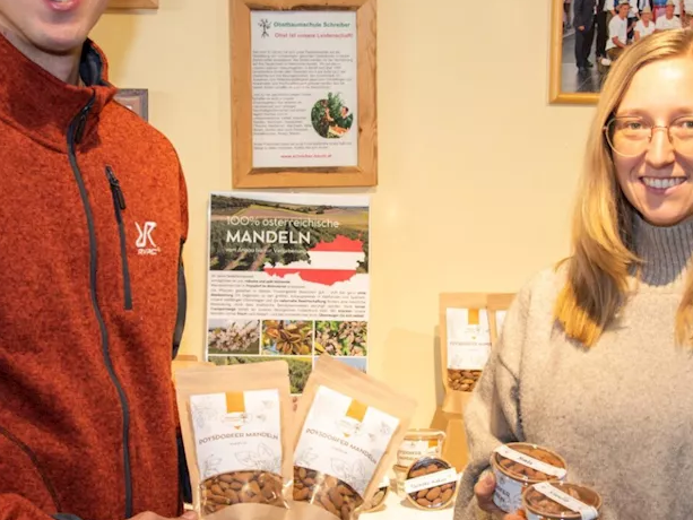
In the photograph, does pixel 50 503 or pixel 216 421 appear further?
pixel 216 421

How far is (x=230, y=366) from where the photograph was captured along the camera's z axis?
54.2 inches

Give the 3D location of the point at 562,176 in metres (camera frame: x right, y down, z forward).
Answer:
(0.54, -0.21, 2.29)

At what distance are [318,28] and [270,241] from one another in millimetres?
519

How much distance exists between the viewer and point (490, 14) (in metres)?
2.20

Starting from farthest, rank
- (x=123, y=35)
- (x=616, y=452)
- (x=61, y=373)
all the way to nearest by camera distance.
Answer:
(x=123, y=35)
(x=616, y=452)
(x=61, y=373)

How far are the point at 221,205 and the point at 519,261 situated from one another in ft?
2.50

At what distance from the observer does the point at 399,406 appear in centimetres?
146

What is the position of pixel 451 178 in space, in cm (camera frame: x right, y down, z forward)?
(26, -20, 226)

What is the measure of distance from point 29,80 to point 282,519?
713 millimetres

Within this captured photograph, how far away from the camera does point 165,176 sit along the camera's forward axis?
4.41 feet

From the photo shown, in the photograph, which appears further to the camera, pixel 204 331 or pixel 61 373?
pixel 204 331

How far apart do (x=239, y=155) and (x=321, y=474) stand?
976 millimetres

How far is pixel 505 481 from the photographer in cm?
128

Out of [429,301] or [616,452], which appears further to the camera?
[429,301]

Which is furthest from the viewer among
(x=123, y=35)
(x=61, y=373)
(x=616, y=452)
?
(x=123, y=35)

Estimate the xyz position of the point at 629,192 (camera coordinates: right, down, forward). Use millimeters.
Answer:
(434, -104, 1404)

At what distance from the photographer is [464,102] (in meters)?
2.23

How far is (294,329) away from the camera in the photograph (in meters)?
2.23

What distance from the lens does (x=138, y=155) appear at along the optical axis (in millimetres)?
1305

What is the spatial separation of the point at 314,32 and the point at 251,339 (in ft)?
2.47

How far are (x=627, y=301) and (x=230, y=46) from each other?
3.78 feet

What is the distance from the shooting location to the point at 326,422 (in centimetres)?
142
